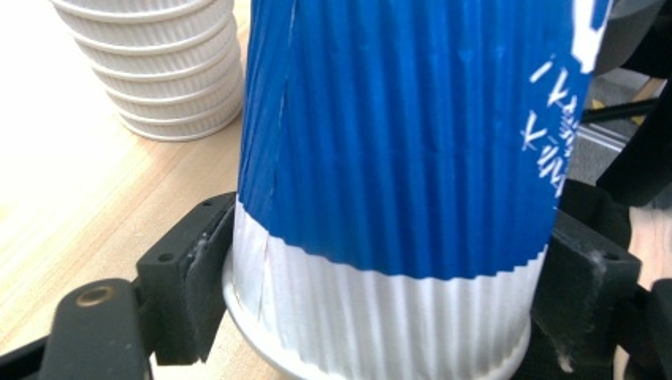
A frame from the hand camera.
Of point [500, 32] and point [192, 314], the camera is farther from point [192, 314].
In camera coordinates, point [65, 358] has a depth of 0.048 m.
The straight-line distance between point [192, 314] and point [500, 32] is 0.068 m.
Point [159, 68] appears at a camera distance of 0.157 m.
The vector from point [65, 358] to point [566, 341] has a length of 0.087 m.
Looking through the camera, point [22, 16] is about 0.235 m away.
Taking depth into account, point [22, 16] and point [159, 68] are 0.167 m apart.
